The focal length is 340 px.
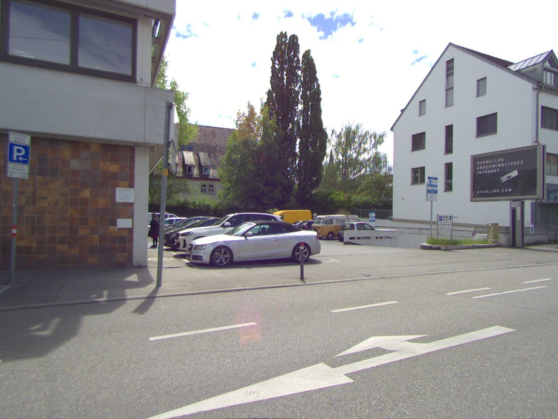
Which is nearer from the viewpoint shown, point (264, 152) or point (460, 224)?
point (460, 224)

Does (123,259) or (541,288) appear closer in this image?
(541,288)

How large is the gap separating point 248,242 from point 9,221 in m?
6.43

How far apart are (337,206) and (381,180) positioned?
53.3 ft

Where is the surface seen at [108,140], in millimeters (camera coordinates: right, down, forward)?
(-4835, -1865, 9508)

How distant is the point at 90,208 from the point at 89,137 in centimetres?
188

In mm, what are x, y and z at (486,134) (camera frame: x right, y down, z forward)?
(16409, -5709, 28131)

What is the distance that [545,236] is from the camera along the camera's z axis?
23853mm

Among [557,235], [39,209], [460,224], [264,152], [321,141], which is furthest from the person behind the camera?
[321,141]

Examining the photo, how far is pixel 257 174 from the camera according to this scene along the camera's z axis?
47.3 m

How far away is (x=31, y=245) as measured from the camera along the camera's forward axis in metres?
8.69

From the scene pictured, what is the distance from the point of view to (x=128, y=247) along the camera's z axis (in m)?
9.72

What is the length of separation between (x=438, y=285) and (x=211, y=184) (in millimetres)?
57533

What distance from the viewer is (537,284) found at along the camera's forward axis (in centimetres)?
817

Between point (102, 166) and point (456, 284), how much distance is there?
31.4 feet

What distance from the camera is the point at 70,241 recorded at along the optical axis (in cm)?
906

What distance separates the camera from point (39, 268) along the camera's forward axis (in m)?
8.51

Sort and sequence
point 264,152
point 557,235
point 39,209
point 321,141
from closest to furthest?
point 39,209 → point 557,235 → point 264,152 → point 321,141

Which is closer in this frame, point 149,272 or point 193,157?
point 149,272

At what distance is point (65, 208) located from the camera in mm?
9034

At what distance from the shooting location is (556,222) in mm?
25380

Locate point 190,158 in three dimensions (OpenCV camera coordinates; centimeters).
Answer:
(-1617, -900, 6218)

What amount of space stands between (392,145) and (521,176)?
18089mm
